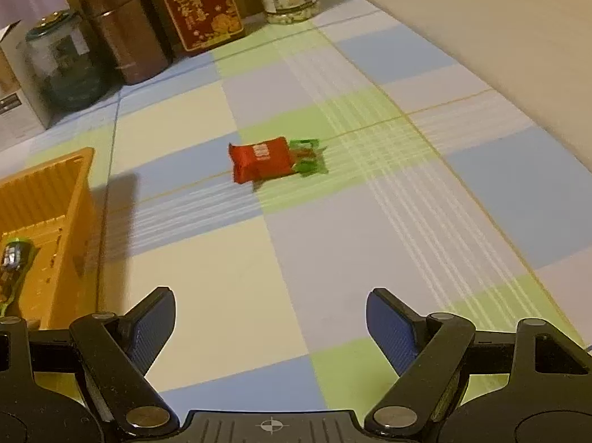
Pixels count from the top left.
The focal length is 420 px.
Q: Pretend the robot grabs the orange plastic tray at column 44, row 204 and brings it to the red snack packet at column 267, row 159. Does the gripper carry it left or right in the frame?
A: Right
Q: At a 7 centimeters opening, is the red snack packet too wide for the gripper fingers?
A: No
